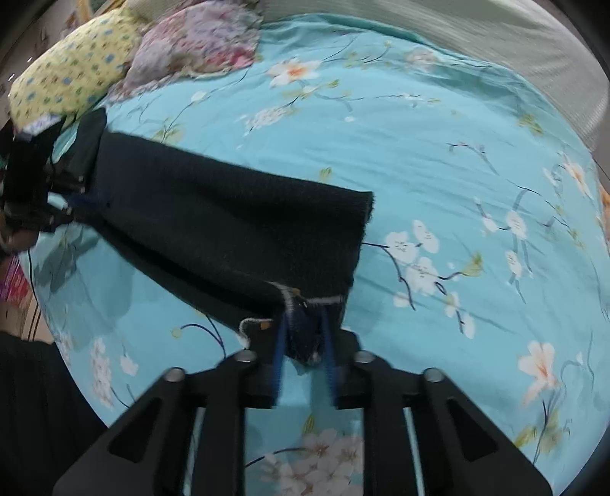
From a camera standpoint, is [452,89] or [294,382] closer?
[294,382]

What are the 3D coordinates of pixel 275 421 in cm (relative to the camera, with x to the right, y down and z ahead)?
(-1.6, 9.8, 11.0)

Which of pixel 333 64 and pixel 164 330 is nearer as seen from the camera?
pixel 164 330

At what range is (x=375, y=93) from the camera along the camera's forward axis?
0.862 feet

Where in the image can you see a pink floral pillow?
(198,41)

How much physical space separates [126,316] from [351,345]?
0.184 m

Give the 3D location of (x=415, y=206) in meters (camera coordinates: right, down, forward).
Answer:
(0.093, -0.038, 0.176)

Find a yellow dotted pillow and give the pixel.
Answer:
[72,64]

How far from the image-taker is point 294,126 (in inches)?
9.80

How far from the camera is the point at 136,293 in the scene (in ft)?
0.541

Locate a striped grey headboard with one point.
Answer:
(514,41)

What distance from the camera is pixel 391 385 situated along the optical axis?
2.45 inches

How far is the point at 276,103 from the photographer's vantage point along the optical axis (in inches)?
11.20

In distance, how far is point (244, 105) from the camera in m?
0.294

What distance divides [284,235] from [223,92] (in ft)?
1.085

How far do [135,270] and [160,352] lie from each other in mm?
86

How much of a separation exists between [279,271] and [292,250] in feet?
0.053

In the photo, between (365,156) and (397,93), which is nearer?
(365,156)

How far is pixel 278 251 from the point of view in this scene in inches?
5.96

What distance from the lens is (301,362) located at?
0.127 meters
